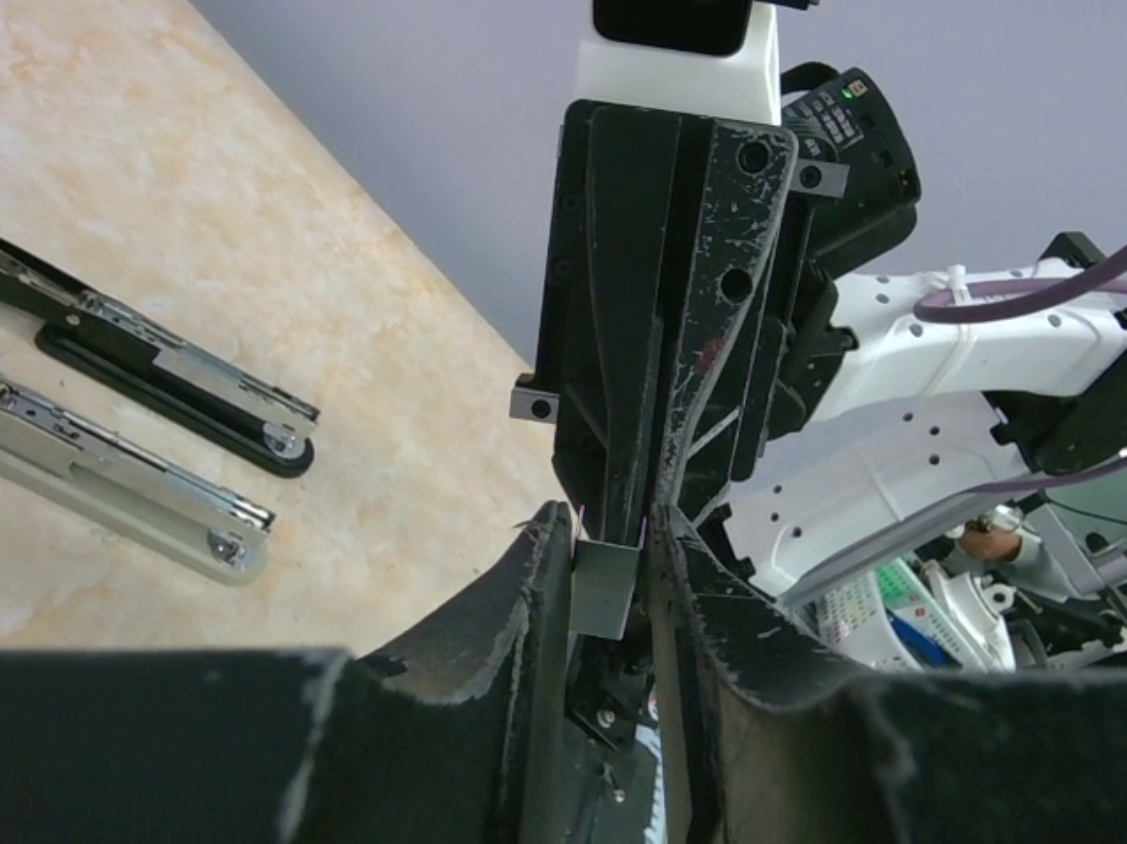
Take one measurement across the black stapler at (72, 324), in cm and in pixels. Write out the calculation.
Actual span ≈ 4.1 cm
Endpoints: (55, 358), (92, 288)
Span in pixels = sqrt((92 - 55)^2 + (358 - 288)^2) = 79 px
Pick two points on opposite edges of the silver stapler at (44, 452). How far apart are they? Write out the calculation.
Actual span ≈ 4.0 cm
Endpoints: (27, 487), (67, 409)
Span in pixels = sqrt((67 - 27)^2 + (487 - 409)^2) = 88 px
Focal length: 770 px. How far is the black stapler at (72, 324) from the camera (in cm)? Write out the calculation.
Distance from the camera = focal length * actual span / span in pixels = 770 * 4.1 / 79 = 40.0 cm
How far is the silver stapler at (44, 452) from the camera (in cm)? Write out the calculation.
Distance from the camera = focal length * actual span / span in pixels = 770 * 4.0 / 88 = 35.0 cm
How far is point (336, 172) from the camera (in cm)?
71.4
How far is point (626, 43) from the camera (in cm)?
20.6
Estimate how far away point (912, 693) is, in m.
0.04
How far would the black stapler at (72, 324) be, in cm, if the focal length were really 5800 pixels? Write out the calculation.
Distance from the camera = focal length * actual span / span in pixels = 5800 * 4.1 / 79 = 301.0 cm
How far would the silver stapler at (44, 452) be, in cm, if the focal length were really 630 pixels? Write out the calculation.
Distance from the camera = focal length * actual span / span in pixels = 630 * 4.0 / 88 = 28.6 cm
